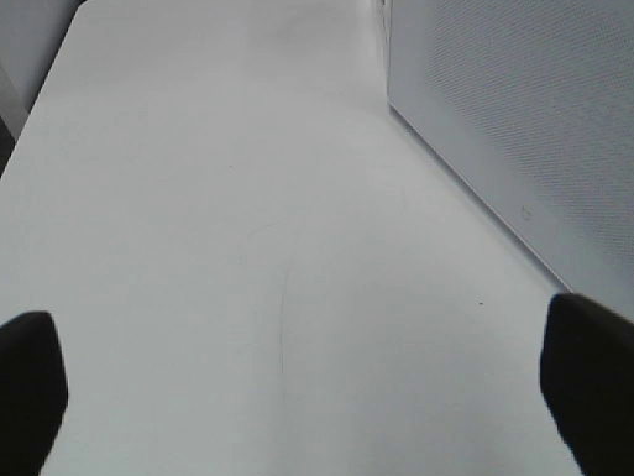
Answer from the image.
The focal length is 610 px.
1. how far away is point column 586, row 16 from the white perforated panel @ column 554, row 109
Use mm. Format: JSON
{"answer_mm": 60}
2. What's the range from the camera to the bare white desk @ column 220, row 195? Use mm. Format: JSON
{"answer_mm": 495}
3. What's the distance to the white perforated panel @ column 554, row 109 from the camera position? Use mm. Format: JSON
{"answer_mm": 349}
4. Which is the closer of the two, point column 455, row 318 or point column 331, row 3? Format: JSON
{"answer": "point column 455, row 318"}
5. Point column 270, row 219 is how far from the camera? Use mm. Format: JSON
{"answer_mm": 476}
